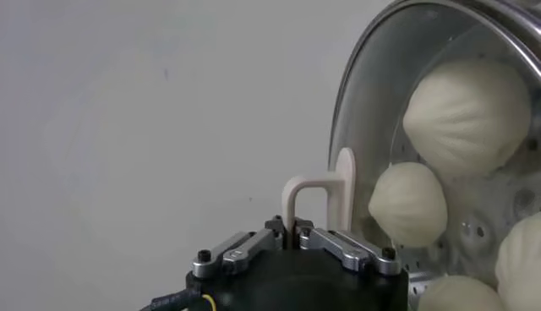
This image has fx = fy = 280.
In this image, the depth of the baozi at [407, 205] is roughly 235 mm.
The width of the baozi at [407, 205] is 62 mm.
